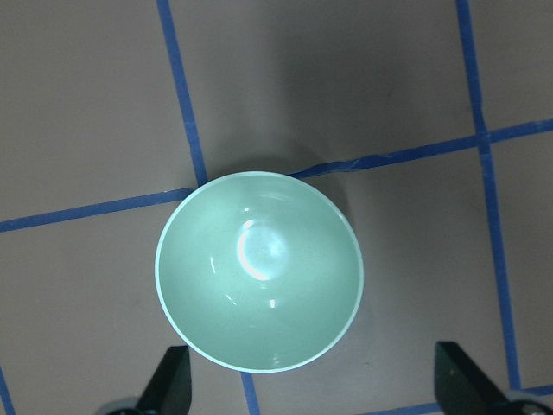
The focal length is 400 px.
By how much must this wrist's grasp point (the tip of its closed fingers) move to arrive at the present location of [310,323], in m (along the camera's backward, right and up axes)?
(-0.144, 0.012, -0.029)

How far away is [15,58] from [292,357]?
0.320 meters

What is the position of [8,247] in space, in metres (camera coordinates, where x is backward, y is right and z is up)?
(-0.343, -0.232, -0.033)

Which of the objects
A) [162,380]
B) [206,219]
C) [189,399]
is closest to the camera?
[162,380]

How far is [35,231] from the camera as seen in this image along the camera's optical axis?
34.0cm

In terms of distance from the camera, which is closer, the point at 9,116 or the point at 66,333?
the point at 9,116

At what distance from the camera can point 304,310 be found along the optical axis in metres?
0.313

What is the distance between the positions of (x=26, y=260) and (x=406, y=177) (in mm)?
328

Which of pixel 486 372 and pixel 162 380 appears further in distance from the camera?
pixel 486 372

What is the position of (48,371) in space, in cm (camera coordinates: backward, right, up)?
(-35.7, -20.5, -14.5)

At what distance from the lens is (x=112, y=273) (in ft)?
1.123

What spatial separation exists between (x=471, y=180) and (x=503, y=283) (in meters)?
0.091

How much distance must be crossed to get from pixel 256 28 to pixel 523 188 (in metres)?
0.247

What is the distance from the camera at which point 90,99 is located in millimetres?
323

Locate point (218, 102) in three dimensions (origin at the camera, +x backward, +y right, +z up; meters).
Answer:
(-0.320, -0.048, 0.085)

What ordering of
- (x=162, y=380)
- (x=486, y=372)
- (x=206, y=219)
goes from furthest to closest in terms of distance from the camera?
(x=486, y=372), (x=206, y=219), (x=162, y=380)

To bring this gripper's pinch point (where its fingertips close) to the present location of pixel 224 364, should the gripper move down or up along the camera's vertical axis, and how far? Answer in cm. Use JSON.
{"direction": "down", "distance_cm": 5.3}

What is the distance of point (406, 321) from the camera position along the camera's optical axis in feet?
1.112

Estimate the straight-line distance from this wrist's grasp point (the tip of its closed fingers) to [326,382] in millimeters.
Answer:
212

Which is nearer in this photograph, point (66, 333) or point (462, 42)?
point (462, 42)

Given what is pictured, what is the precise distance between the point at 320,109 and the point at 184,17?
127 mm

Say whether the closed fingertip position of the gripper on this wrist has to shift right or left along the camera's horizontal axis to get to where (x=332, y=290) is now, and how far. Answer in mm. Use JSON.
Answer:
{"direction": "right", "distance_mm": 28}

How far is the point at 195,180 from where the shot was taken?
0.329 m

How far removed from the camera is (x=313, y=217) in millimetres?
306

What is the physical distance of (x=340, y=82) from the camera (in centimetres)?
31.5

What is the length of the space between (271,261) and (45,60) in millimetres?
243

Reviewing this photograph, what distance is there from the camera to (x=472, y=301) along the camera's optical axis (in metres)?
0.335
